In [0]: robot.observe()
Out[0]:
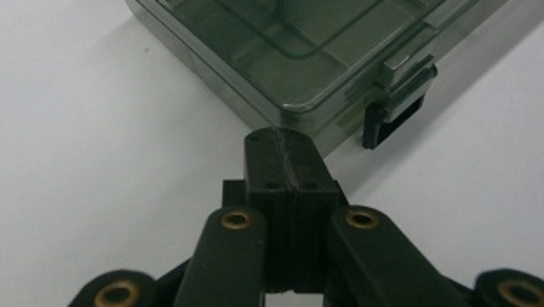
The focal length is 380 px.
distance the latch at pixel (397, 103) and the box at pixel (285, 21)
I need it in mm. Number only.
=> 43
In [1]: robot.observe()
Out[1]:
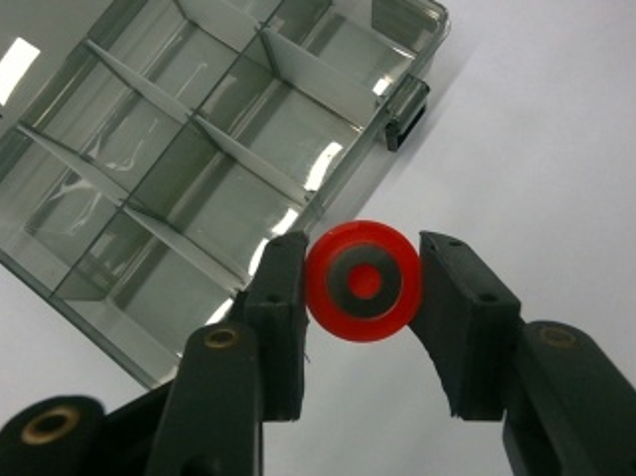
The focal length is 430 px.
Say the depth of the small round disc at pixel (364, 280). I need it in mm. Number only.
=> 87
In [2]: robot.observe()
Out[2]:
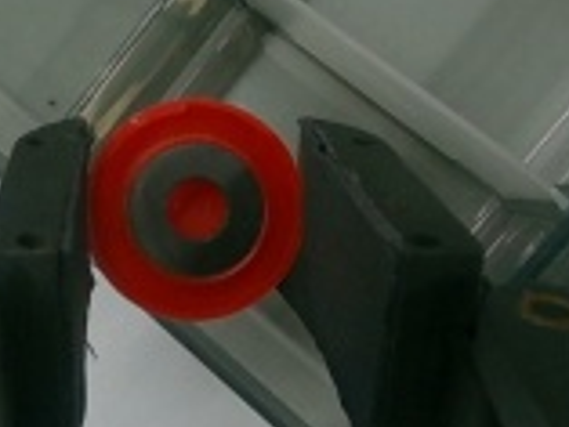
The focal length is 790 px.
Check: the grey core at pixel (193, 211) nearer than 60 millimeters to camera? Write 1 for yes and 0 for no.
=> 0
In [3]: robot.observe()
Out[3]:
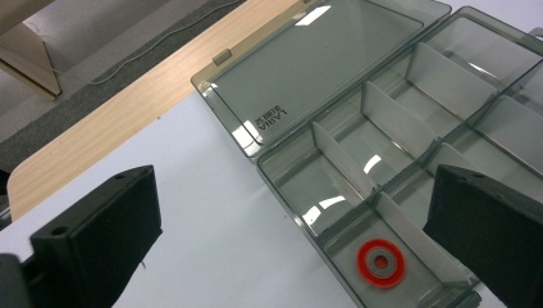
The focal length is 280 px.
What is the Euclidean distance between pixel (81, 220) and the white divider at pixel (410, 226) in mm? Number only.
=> 159
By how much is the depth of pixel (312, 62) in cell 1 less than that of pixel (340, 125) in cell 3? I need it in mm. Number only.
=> 55
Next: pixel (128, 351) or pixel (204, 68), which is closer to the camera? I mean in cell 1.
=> pixel (128, 351)
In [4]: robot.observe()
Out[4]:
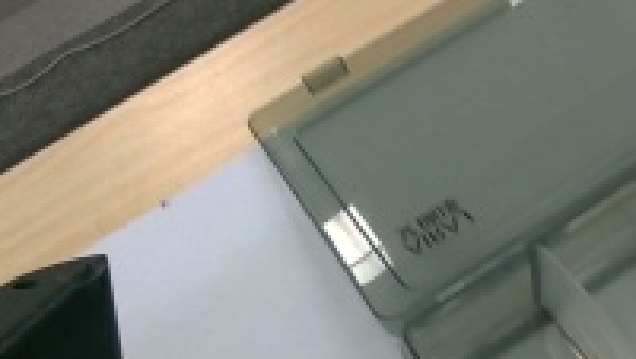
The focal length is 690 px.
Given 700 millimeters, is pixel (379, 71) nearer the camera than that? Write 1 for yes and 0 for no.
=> 1
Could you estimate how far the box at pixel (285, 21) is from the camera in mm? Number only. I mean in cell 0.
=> 118
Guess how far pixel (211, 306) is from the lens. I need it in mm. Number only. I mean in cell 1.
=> 209
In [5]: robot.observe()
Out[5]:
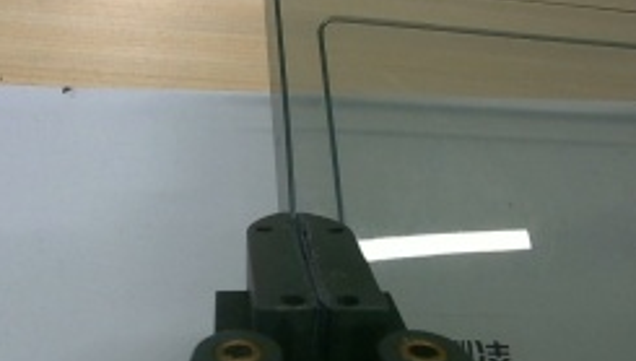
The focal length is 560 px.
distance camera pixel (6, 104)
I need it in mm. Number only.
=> 152
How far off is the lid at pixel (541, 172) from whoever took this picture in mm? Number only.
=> 195
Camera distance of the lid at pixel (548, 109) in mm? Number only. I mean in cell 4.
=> 274
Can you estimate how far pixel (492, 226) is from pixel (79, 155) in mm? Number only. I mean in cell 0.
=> 153
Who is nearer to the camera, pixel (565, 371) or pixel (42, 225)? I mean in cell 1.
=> pixel (565, 371)
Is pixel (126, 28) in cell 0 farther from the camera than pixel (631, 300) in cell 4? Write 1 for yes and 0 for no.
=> 0
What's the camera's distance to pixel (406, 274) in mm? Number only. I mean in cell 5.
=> 163
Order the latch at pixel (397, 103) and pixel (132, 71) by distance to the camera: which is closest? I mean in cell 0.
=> latch at pixel (397, 103)
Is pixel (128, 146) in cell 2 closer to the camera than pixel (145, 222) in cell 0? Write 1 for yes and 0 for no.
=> 1
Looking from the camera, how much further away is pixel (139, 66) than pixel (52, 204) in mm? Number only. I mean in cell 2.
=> 46
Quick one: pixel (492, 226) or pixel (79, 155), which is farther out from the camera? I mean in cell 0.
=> pixel (79, 155)
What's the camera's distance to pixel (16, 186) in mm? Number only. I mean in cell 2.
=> 80
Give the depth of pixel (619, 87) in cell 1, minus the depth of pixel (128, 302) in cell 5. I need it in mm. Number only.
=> 69
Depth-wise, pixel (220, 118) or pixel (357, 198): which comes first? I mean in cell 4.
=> pixel (357, 198)
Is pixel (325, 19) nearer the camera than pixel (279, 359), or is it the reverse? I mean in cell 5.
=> pixel (279, 359)
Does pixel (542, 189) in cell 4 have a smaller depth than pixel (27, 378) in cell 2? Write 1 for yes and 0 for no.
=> 0
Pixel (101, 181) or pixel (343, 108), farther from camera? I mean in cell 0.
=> pixel (101, 181)
